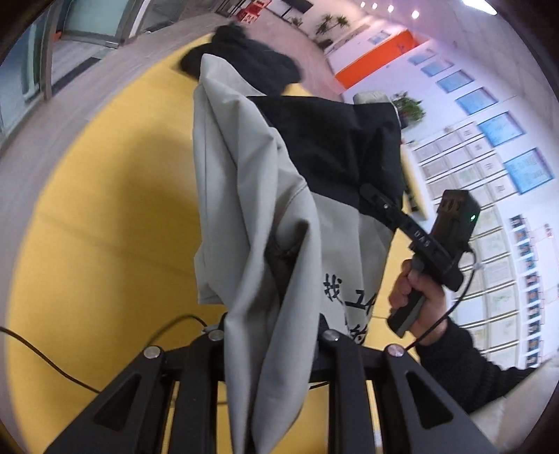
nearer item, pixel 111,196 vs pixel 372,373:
Pixel 372,373
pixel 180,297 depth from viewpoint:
20.6 centimeters
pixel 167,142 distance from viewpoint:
24.4 centimeters
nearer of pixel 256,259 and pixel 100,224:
Pixel 256,259
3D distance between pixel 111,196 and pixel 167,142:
10.8 centimeters
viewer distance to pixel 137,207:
20.2 centimeters
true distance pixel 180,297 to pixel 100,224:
11.8 centimeters
